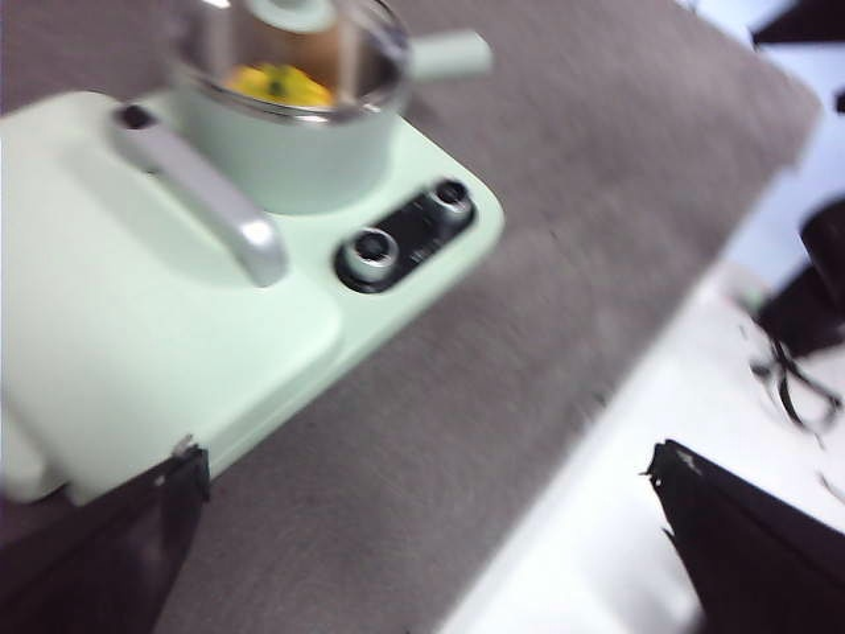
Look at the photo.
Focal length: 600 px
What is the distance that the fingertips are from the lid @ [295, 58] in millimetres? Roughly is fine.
346mm.
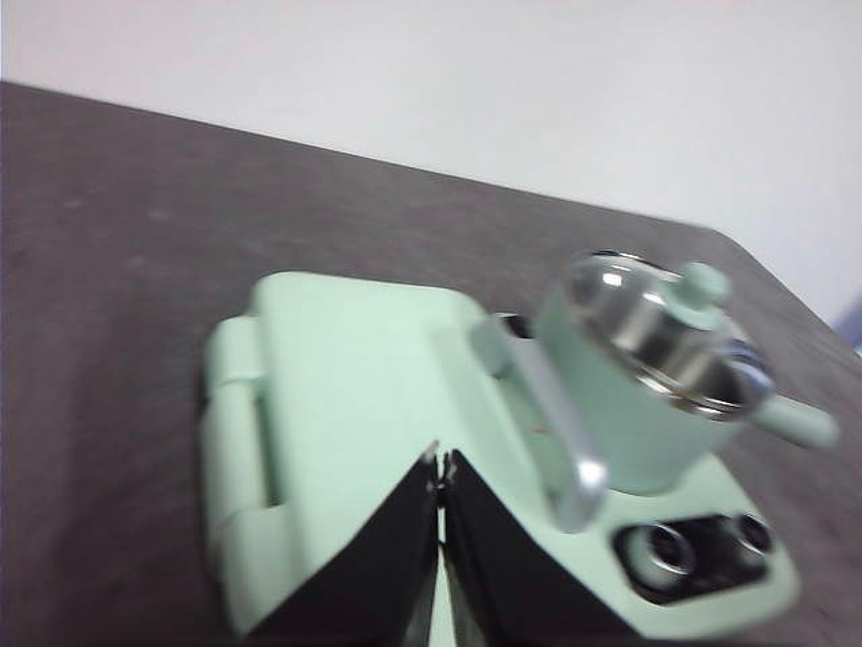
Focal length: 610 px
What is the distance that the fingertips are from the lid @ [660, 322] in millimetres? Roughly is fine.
316mm.
